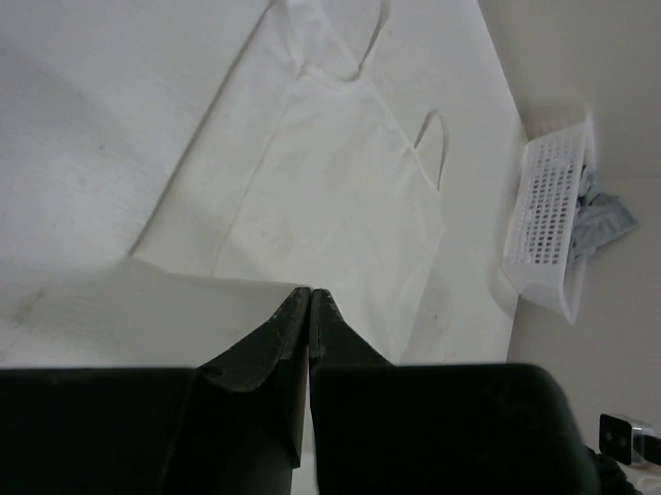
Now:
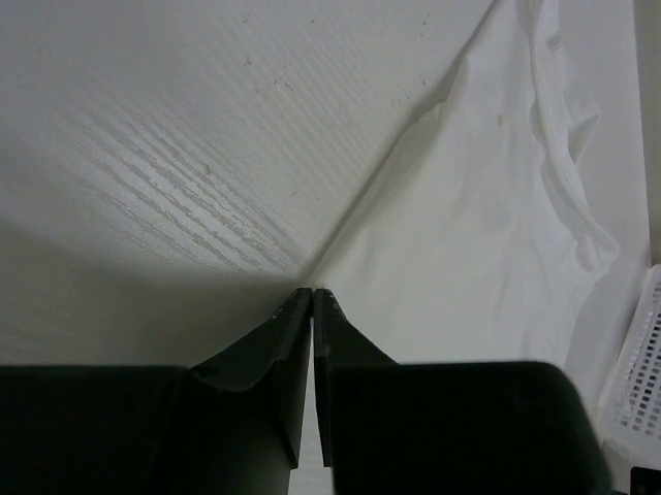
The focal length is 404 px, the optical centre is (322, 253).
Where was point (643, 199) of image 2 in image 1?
[503, 81]
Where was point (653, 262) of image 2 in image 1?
[529, 138]
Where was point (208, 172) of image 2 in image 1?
out of view
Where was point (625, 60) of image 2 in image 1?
out of view
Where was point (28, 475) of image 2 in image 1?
on the gripper
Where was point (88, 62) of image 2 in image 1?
out of view
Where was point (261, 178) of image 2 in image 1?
out of view
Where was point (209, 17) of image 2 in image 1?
out of view
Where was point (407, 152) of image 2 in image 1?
out of view
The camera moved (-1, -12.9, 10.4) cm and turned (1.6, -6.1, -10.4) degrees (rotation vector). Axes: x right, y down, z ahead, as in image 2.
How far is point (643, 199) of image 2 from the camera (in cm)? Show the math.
Match in image 1: (503, 81)
Lens distortion: small
With the camera's turn undone = (503, 81) rotated by (-1.6, 6.1, 10.4) degrees = (584, 125)
Shift in y = 125 - 199 = -74 px
Pixels from centre = 125 - 253 = -128 px
Depth = (focal length * move down - pixels from centre * move ahead) / shift = (404 * (-12.9) - (-128) * 10.4) / (-74) = (-5211.6 - (-1331.2)) / (-74) = -3880.4 / (-74) = 52.4 cm
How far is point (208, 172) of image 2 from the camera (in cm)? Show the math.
Match in image 1: out of view, so can't triangulate
Depth by eye ~ 11.8 cm
